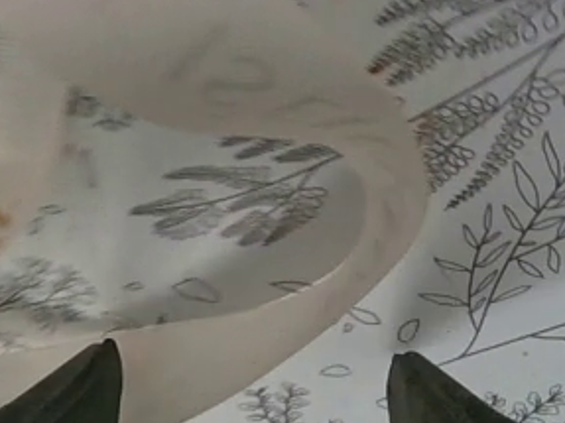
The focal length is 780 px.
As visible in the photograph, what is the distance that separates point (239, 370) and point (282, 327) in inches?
0.58

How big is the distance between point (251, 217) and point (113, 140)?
1.07 inches

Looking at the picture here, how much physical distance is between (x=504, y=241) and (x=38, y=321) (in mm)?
92

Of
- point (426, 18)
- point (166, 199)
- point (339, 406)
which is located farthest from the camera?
point (339, 406)

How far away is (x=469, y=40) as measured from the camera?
0.117 metres

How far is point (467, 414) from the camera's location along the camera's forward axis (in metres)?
0.106

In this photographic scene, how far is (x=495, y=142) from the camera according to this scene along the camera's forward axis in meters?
0.126

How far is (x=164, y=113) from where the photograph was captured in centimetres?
12.6

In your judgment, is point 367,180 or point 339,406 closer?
point 367,180

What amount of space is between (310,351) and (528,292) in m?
0.043

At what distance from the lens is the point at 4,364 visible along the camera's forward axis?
6.24 inches

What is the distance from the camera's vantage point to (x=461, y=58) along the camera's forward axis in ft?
0.389

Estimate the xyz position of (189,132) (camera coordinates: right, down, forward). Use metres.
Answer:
(-0.015, -0.013, 0.128)

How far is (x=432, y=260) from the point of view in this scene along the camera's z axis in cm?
14.0

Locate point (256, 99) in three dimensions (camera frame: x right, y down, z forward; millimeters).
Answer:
(-4, -17, 123)

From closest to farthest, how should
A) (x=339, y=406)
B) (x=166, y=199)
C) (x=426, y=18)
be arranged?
(x=426, y=18) < (x=166, y=199) < (x=339, y=406)

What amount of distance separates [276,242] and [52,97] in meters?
0.046

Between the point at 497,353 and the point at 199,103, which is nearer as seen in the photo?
the point at 199,103

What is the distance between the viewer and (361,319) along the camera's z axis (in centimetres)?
14.9

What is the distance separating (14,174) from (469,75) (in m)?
0.078

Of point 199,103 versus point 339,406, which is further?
point 339,406

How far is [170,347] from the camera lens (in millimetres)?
155

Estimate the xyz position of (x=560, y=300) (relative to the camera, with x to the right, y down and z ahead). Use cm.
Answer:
(5.1, 1.6, 14.3)
